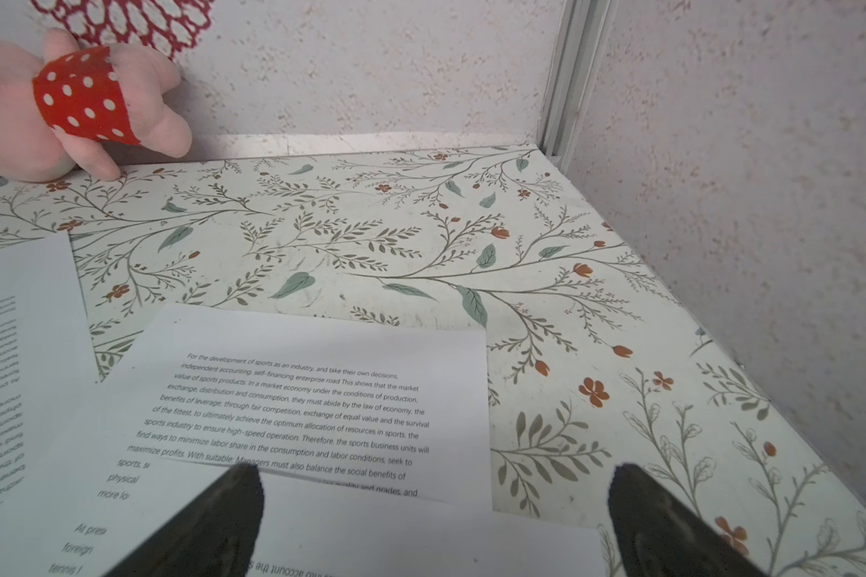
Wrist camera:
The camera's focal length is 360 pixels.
**Question:** Left or right: which way must the jaws travel to line up with the sheet at (8, 366)?
**Answer:** left

**Question:** What's the forward offset of the sheet at (8, 366) from the fingertips along the tool axis? I need it in centimeters.
**Answer:** 10.2 centimeters

